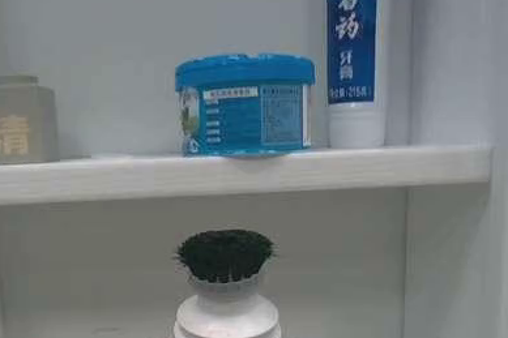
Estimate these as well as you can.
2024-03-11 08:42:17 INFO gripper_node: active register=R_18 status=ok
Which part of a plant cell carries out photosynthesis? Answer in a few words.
The chloroplast
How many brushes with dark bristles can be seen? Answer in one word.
One
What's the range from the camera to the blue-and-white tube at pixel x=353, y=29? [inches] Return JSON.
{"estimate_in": 11.1}
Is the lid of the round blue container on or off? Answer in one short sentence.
The lid is on.
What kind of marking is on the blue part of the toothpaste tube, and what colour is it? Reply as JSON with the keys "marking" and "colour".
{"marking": "Chinese characters", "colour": "white"}
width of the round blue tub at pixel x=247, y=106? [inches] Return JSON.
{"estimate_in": 2.3}
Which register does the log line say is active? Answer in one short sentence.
The active register is R_18.
